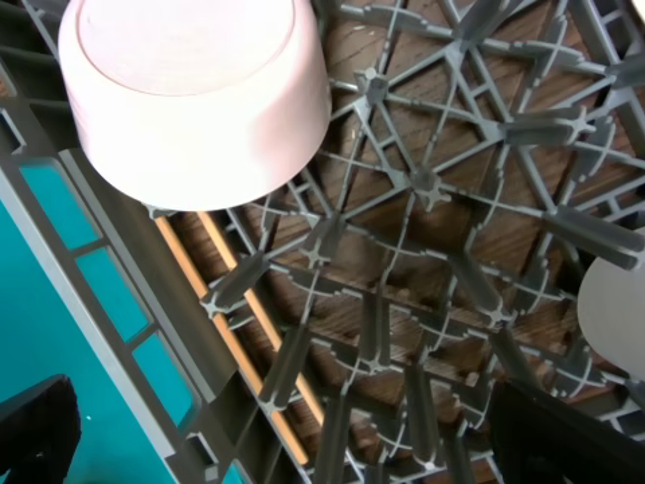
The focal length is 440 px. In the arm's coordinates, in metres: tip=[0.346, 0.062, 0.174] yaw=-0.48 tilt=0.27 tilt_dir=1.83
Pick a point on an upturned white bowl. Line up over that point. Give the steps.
Upturned white bowl: pixel (195, 94)
Spot straight below the gripper: (338, 233)
Gap right in the image: about -0.042 m
Gap up in the image: about 0.070 m
Image right, in the arm's axes = (cos(yaw), sin(yaw)) = (cos(-0.48), sin(-0.48)) = (0.887, -0.462)
Image up, in the arm's axes = (-sin(yaw), cos(yaw)) = (0.462, 0.887)
Move = gap right * image right + gap up * image up = -0.042 * (0.887, -0.462) + 0.070 * (0.462, 0.887) = (-0.005, 0.081) m
Goal = tip + move = (0.346, 0.062) + (-0.005, 0.081) = (0.341, 0.143) m
Length of the move = sqrt((-0.005)^2 + 0.081^2) = 0.081 m
Lined up before the move (within 0.02 m)? 0.081 >= 0.02, so no
